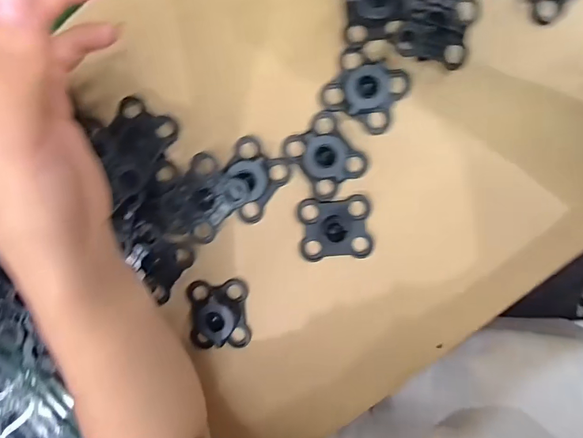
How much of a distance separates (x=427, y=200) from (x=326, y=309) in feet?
0.40

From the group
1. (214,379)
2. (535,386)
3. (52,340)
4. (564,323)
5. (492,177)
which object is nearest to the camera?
(52,340)

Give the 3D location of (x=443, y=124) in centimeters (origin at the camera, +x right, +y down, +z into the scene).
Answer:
(11.9, -7.4, 31.8)

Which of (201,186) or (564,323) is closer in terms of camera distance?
(201,186)

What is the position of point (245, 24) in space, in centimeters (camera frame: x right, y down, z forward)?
(-3.8, -15.8, 33.0)

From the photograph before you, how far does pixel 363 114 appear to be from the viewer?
1.044ft

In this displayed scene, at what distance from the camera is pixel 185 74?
33.0cm

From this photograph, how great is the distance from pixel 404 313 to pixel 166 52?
28.9cm

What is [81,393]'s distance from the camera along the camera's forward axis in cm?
23.6

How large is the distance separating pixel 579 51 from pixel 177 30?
305mm

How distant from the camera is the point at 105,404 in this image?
246 mm

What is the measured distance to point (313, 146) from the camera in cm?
30.8

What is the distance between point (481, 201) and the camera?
1.066 feet

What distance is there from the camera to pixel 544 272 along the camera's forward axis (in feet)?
1.06

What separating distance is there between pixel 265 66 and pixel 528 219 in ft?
0.80

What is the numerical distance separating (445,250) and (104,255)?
0.26 m

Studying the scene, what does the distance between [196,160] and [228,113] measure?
52 mm

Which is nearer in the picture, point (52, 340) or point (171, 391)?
point (52, 340)

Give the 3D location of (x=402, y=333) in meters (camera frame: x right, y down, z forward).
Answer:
(0.094, 0.097, 0.345)

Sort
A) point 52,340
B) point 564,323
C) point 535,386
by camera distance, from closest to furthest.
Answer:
point 52,340, point 535,386, point 564,323

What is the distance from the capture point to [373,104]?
302mm

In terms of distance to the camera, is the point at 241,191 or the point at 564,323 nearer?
the point at 241,191

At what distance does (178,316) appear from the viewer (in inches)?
13.83
